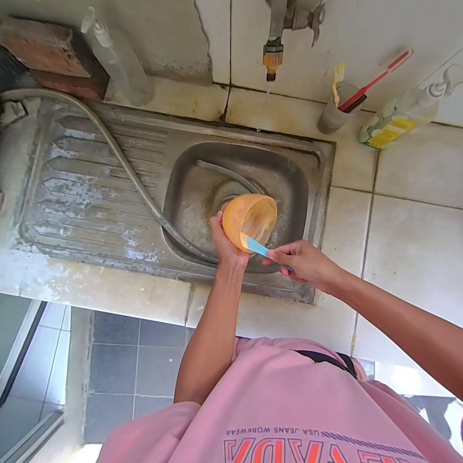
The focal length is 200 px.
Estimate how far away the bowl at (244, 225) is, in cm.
40.1
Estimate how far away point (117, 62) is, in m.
0.401
